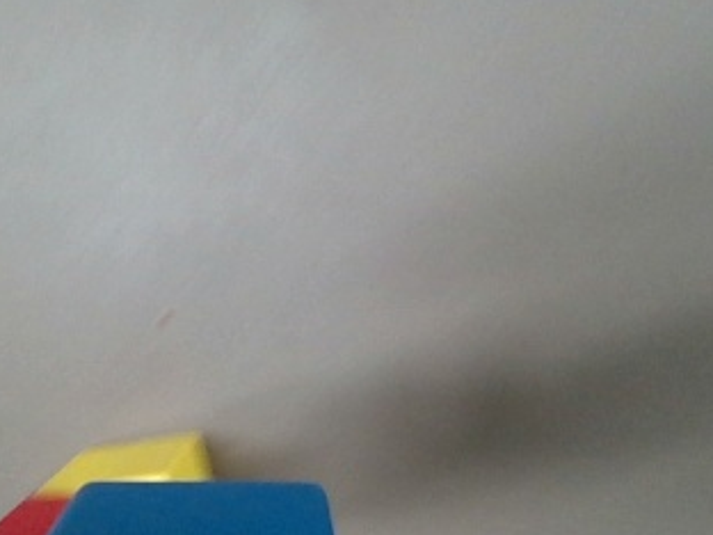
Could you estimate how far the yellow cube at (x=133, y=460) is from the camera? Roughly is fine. Around 12 inches.
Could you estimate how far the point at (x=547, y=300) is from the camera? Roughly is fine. Around 12 inches.
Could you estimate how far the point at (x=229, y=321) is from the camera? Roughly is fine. Around 13 inches.
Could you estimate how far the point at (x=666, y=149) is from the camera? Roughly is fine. Around 12 inches.
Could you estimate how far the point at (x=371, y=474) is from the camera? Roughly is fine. Around 13 inches.
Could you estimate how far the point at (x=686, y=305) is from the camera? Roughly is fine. Around 12 inches.
